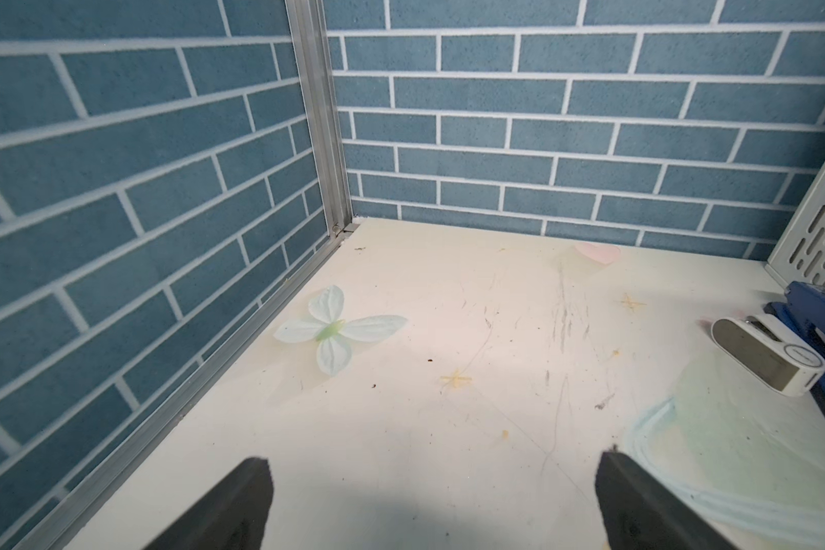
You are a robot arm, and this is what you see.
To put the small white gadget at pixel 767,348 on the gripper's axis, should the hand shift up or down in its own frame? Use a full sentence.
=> To aim directly at the small white gadget at pixel 767,348, the end effector must shift, in its own frame, down.
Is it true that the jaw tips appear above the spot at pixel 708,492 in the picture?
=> Yes.
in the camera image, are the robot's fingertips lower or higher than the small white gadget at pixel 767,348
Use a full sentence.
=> In the camera image, the robot's fingertips appear lower than the small white gadget at pixel 767,348.
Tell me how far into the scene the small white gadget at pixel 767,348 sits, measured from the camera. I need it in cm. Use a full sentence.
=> The distance from the camera to the small white gadget at pixel 767,348 is 25.7 cm.
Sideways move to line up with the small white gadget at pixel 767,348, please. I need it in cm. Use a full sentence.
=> To be in line with the small white gadget at pixel 767,348, the fingertips should slide 25.0 cm right.
